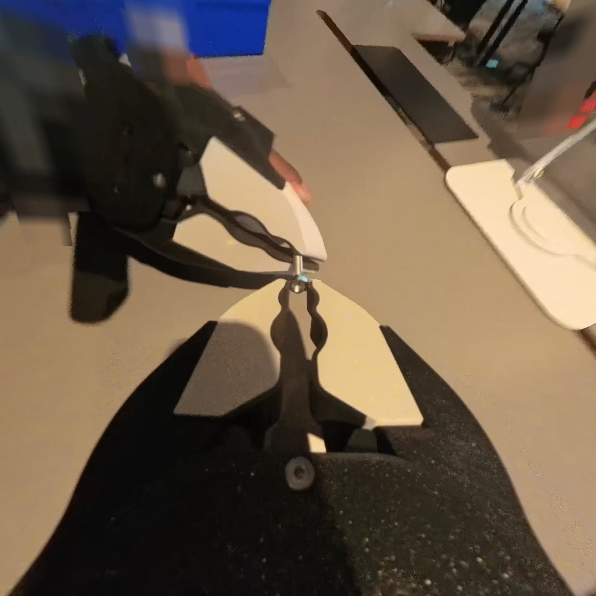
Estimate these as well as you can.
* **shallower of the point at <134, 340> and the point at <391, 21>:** The point at <134, 340>
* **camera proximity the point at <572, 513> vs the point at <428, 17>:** The point at <572, 513>
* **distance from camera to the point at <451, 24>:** 192.7 centimetres
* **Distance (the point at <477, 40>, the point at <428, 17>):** 284.3 centimetres
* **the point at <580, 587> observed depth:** 15.7 centimetres
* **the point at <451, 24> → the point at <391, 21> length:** 232.4 centimetres
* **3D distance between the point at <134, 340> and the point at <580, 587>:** 33.0 centimetres
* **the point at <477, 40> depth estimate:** 362.6 centimetres
